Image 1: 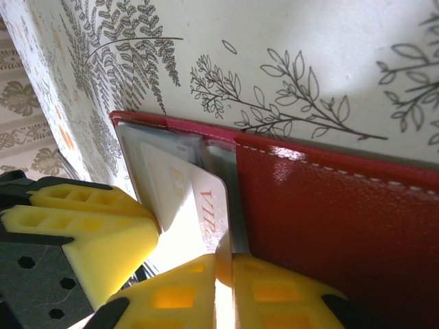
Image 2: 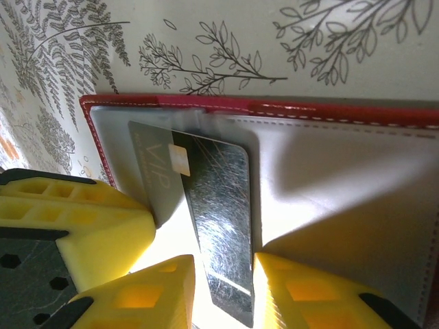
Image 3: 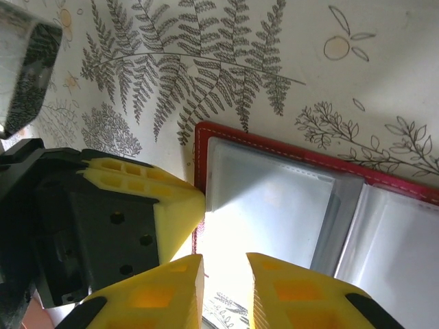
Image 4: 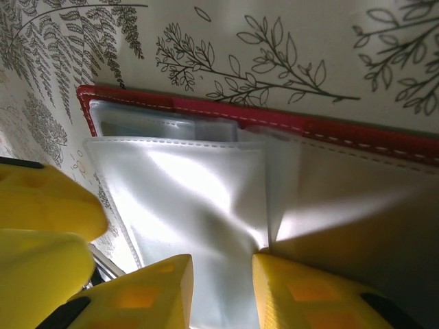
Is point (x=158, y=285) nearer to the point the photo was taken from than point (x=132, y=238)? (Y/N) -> Y.
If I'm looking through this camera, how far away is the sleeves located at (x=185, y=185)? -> 8.8 centimeters.
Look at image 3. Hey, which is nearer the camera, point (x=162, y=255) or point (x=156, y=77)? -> Point (x=162, y=255).
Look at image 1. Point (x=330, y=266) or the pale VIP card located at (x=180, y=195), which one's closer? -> Point (x=330, y=266).
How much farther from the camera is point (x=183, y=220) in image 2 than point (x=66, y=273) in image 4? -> 3.5 centimeters.
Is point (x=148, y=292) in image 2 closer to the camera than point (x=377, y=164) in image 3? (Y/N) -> Y.
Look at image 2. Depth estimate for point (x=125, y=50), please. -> 10.3 centimeters.
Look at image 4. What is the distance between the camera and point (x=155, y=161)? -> 8.9 centimeters.
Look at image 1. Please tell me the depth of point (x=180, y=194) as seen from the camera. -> 10.1 centimeters.
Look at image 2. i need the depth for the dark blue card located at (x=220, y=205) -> 9.3 centimeters.
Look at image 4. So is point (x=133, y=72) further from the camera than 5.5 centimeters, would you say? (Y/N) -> Y.
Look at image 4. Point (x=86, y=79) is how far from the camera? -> 11.7 centimeters.
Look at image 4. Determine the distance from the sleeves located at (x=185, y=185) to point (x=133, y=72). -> 4.5 centimeters.
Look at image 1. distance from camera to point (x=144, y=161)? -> 11.7 centimeters.
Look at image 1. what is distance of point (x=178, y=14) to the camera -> 7.8 centimeters.
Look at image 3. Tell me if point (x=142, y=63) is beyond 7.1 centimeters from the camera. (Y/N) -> Y.
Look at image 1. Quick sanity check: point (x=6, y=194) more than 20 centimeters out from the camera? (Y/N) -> N.
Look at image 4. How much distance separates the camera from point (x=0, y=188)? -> 9.3 centimeters.
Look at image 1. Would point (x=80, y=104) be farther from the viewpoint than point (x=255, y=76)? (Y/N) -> Y.
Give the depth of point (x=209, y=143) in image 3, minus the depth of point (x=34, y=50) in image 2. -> -2.5 centimeters.
